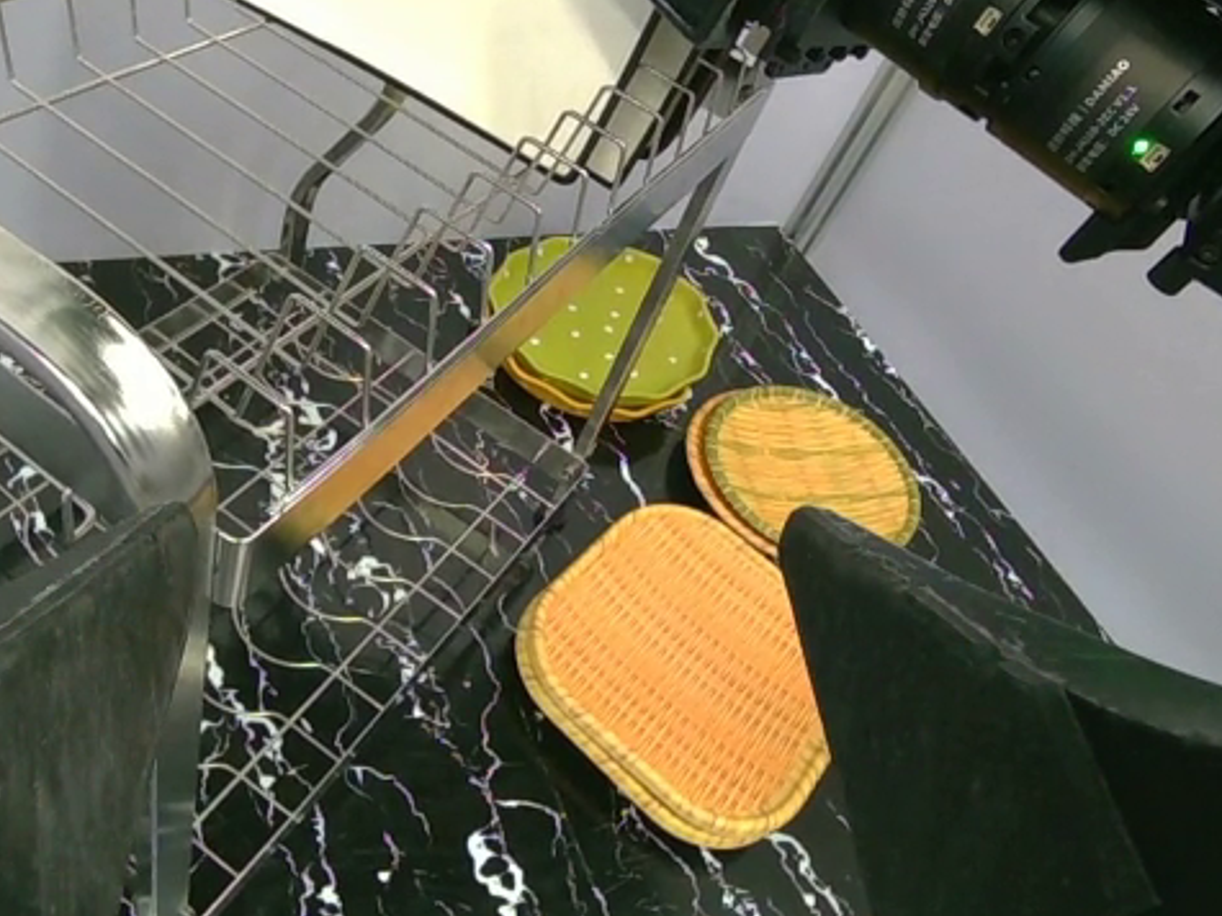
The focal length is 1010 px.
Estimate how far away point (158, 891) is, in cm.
36.4
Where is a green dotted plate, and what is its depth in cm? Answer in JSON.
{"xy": [572, 353], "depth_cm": 82.4}
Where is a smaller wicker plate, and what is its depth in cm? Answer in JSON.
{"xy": [657, 654], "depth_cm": 65.4}
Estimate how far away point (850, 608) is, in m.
0.124
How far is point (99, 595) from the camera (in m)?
0.111
